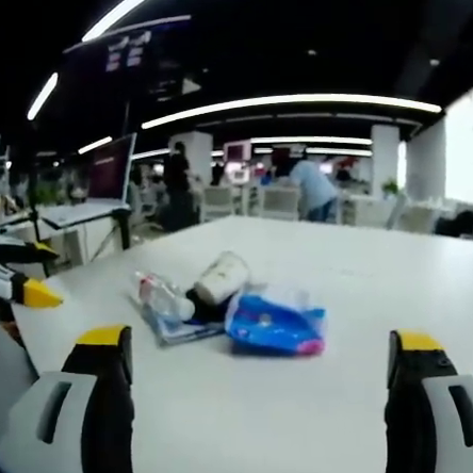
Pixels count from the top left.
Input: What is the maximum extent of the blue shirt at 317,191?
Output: close to 618 millimeters
